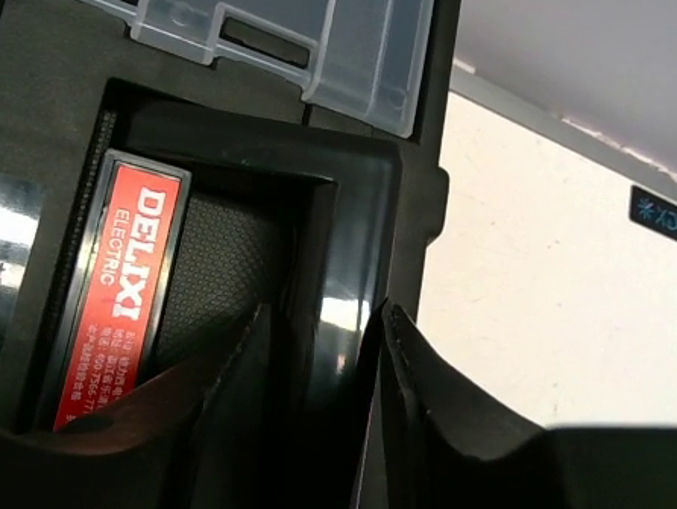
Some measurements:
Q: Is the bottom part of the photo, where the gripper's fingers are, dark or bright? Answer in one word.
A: Dark
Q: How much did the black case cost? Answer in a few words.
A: Can't tell from the photo.
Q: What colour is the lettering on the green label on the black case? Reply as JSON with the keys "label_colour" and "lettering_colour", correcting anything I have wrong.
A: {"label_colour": "red, not green", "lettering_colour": "white"}
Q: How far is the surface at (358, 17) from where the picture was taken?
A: approx. 167 mm
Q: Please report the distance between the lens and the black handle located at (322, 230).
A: approx. 140 mm
